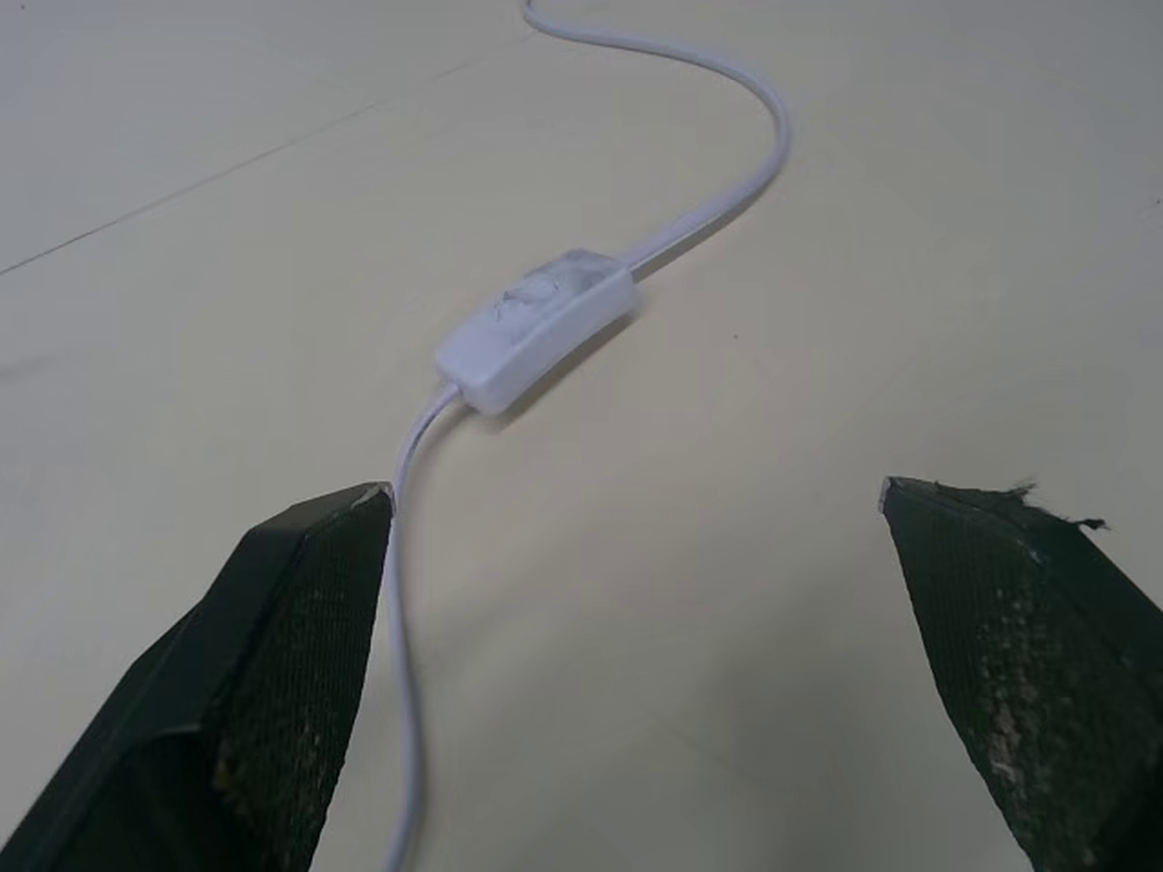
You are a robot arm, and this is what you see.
The small white oblong plastic switch at <511, 344> is roughly 2cm across.
A ruler laid along the small white oblong plastic switch at <511, 344> would read about 6cm.
In this image, the depth of the small white oblong plastic switch at <511, 344> is roughly 19cm.
